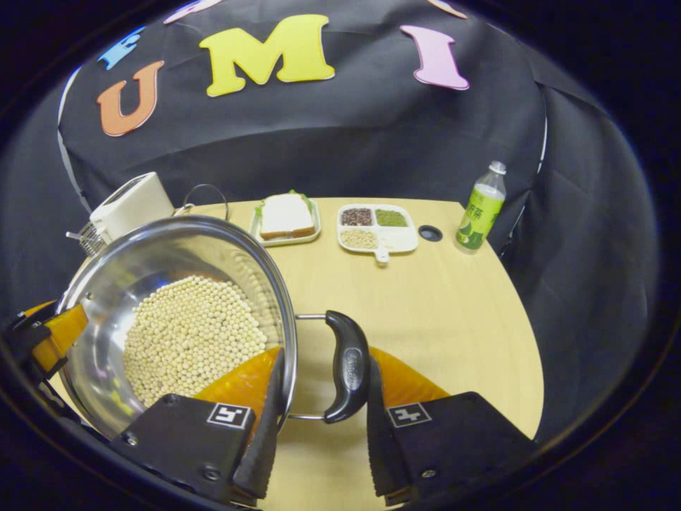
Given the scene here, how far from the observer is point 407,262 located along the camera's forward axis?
0.415m

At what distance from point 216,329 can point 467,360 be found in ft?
1.083

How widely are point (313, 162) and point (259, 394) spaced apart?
26.07 inches

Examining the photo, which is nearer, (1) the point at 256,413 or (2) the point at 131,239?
(1) the point at 256,413

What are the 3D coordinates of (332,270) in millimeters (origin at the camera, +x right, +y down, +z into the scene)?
(-14, 29, 403)

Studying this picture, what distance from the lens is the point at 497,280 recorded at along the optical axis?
376 mm

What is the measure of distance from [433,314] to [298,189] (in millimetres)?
561

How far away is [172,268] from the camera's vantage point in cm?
19.9

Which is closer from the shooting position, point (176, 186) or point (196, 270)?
point (196, 270)

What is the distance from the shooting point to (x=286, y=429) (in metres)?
0.201

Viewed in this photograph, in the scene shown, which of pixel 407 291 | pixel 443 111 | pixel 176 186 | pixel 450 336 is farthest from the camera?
pixel 176 186

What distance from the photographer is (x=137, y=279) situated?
0.589ft

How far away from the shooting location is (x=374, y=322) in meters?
0.325

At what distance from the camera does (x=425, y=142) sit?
1.897 ft

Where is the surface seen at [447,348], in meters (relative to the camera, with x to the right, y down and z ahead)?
(0.161, 0.152, 0.283)

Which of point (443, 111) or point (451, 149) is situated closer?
point (443, 111)

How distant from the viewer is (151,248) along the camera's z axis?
0.181 metres

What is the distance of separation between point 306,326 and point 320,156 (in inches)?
20.84

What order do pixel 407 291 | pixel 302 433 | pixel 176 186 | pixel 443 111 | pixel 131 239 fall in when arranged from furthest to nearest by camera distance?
1. pixel 176 186
2. pixel 443 111
3. pixel 407 291
4. pixel 302 433
5. pixel 131 239

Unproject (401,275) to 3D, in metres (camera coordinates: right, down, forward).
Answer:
(0.108, 0.038, 0.394)

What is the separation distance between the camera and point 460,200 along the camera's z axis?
2.418 feet

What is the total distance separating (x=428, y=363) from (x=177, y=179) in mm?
847
